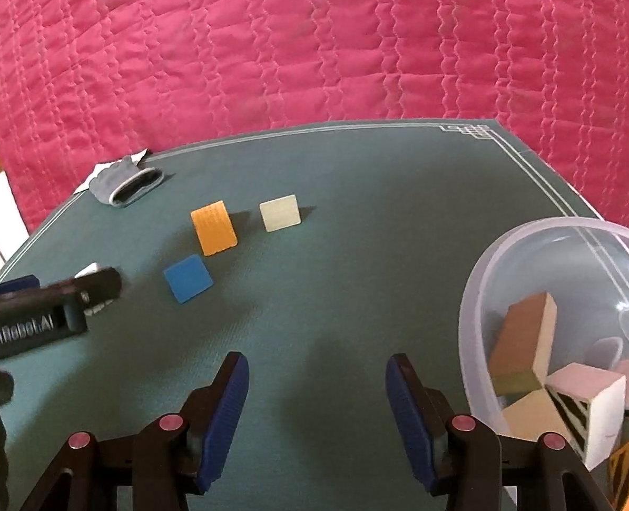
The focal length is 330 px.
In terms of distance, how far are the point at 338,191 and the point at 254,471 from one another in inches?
10.00

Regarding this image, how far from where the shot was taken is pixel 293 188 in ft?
1.083

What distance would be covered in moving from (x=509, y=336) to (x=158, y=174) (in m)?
0.444

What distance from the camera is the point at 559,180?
11.34 inches

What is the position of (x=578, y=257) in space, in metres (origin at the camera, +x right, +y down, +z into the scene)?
(0.191, -0.002, 0.178)

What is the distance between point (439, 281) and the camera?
0.199m

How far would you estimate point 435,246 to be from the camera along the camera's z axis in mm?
227

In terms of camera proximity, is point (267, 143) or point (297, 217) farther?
point (267, 143)

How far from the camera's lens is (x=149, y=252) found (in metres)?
0.278

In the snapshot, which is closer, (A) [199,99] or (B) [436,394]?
(B) [436,394]

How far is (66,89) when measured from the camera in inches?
18.66

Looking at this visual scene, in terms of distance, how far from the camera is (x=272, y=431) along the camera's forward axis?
0.449 ft

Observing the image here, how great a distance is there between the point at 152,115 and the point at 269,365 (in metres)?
0.553

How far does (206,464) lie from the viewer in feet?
0.209

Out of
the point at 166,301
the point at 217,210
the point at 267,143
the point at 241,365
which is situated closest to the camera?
the point at 241,365

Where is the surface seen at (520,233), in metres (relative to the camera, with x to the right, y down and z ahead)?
(0.125, -0.015, 0.169)

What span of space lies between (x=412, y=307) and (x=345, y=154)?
10.10 inches
